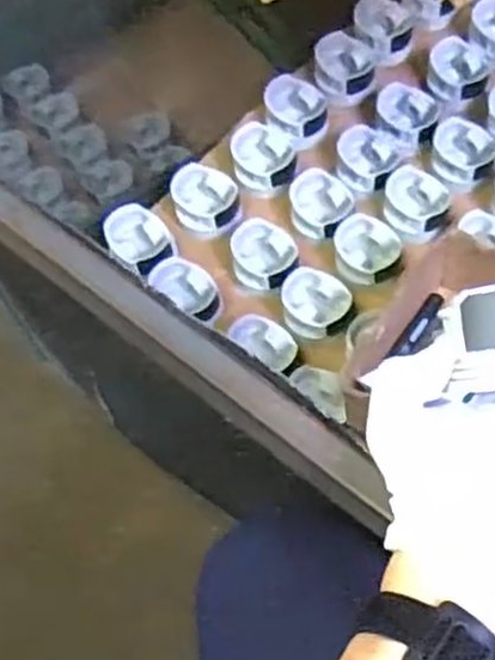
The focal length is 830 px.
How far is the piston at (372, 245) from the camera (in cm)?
93.3
